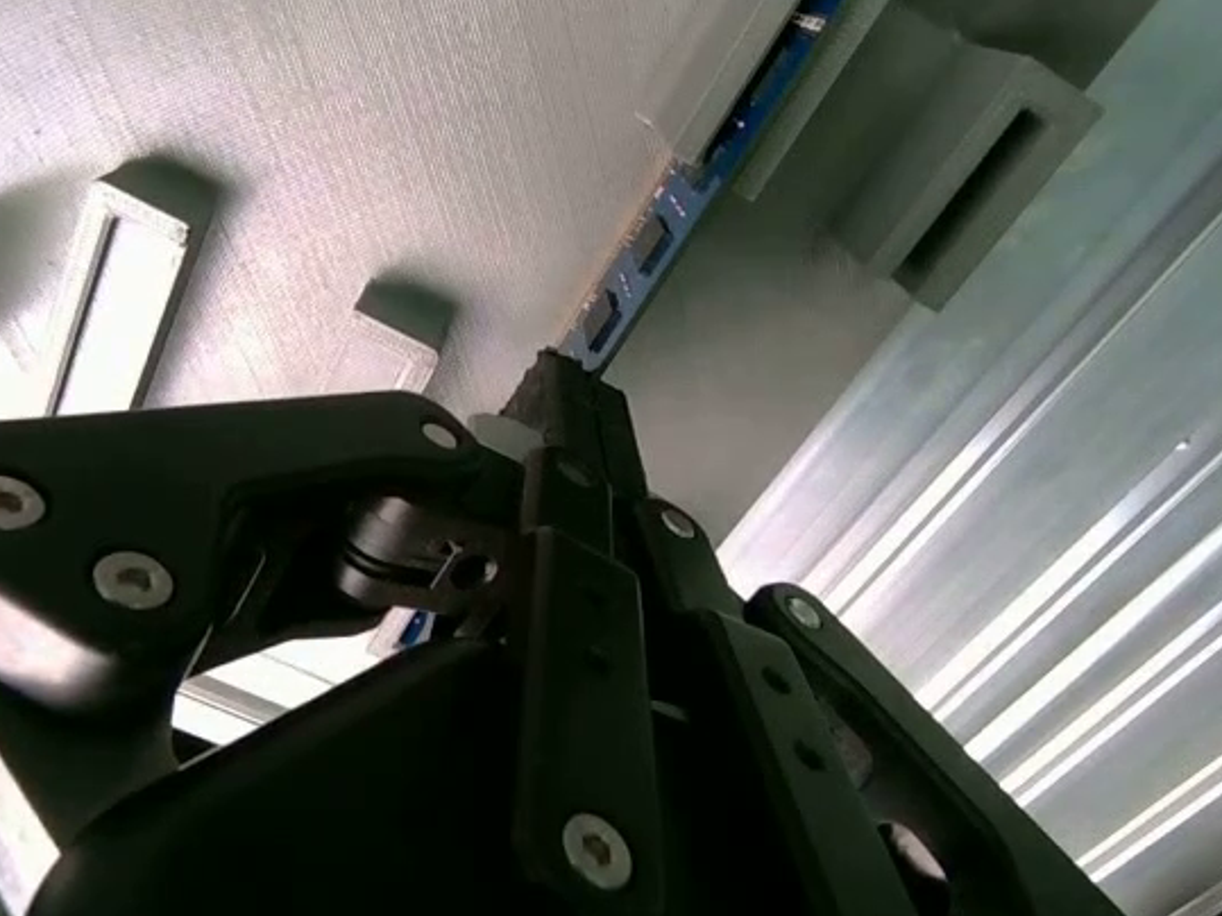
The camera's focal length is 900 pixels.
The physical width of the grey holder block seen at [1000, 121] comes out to 0.022 m.
